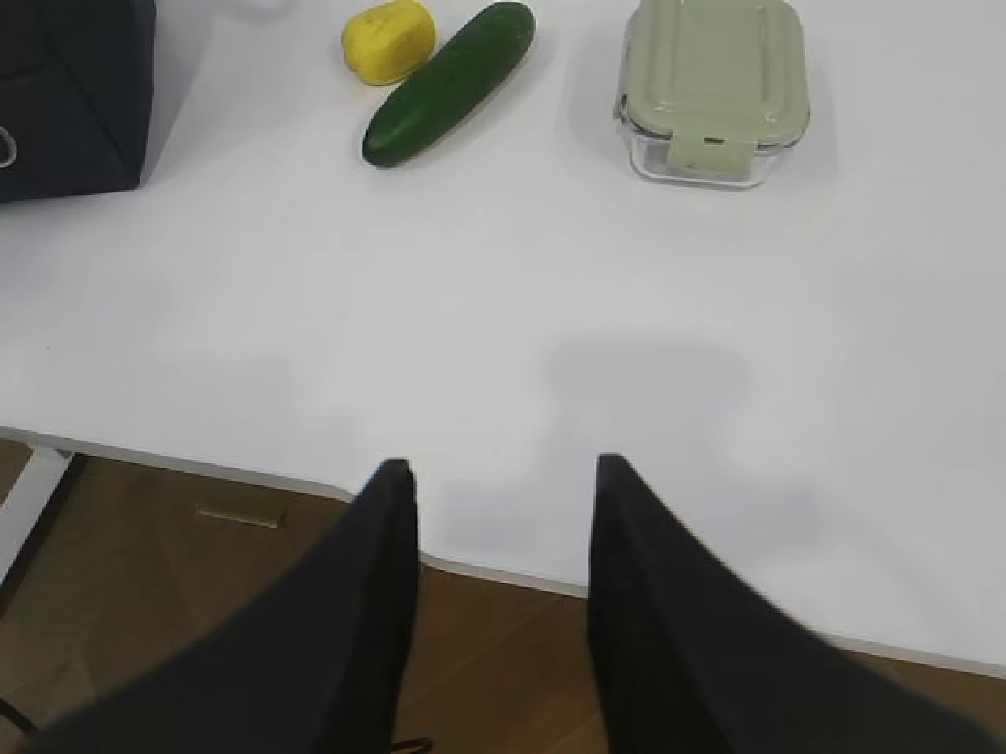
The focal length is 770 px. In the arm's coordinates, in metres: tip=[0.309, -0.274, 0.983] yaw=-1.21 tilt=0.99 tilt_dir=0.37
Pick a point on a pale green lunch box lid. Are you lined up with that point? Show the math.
Pale green lunch box lid: at (714, 66)
Where the gripper would land if lowered straight down: (495, 714)
Gap right in the picture: about 0.130 m
Gap up in the picture: about 0.330 m
Picture right, in the arm's axes = (cos(yaw), sin(yaw)) = (cos(-1.21), sin(-1.21)) = (0.353, -0.936)
Picture up, in the arm's axes = (-sin(yaw), cos(yaw)) = (0.936, 0.353)
Move = gap right * picture right + gap up * picture up = 0.130 * (0.353, -0.936) + 0.330 * (0.936, 0.353) = (0.355, -0.005) m
New position = tip + move = (0.309, -0.274) + (0.355, -0.005) = (0.664, -0.279) m
Distance to move = sqrt(0.355^2 + (-0.005)^2) = 0.355 m
Lined up (within 0.02 m)? 0.355 >= 0.02, so no
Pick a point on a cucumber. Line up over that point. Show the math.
Cucumber: at (473, 63)
Where the gripper would land if lowered straight down: (495, 714)
Gap right in the picture: about -0.010 m
Gap up in the picture: about 0.371 m
Picture right, in the arm's axes = (cos(yaw), sin(yaw)) = (cos(-1.21), sin(-1.21)) = (0.353, -0.936)
Picture up, in the arm's axes = (-sin(yaw), cos(yaw)) = (0.936, 0.353)
Move = gap right * picture right + gap up * picture up = -0.010 * (0.353, -0.936) + 0.371 * (0.936, 0.353) = (0.344, 0.140) m
New position = tip + move = (0.309, -0.274) + (0.344, 0.140) = (0.653, -0.134) m
Distance to move = sqrt(0.344^2 + 0.140^2) = 0.371 m
Lined up before the move (within 0.02 m)? 0.371 >= 0.02, so no
